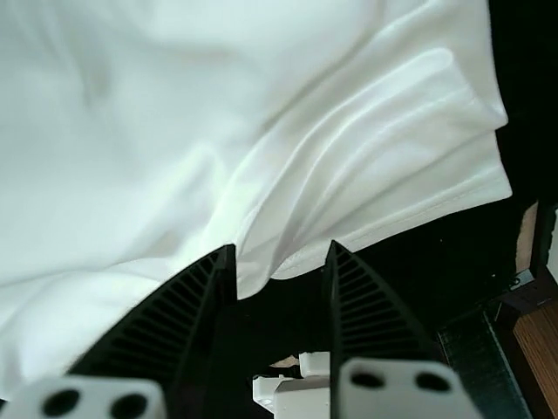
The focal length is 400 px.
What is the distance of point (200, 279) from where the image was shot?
0.355 feet

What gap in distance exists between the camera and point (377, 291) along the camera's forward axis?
0.327 ft

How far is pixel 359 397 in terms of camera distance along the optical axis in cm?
7.1

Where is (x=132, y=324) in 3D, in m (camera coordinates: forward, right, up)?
(0.092, -0.031, -0.028)

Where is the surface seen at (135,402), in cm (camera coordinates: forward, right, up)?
(7.0, -2.3, -3.5)

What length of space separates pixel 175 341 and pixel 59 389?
0.080 feet

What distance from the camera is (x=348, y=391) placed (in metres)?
0.072

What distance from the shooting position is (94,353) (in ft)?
0.275

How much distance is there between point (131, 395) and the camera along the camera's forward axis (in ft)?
0.233

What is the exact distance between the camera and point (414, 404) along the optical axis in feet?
0.228

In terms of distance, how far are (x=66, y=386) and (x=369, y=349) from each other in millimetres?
59

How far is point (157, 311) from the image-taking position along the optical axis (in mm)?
96

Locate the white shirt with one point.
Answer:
[261,130]
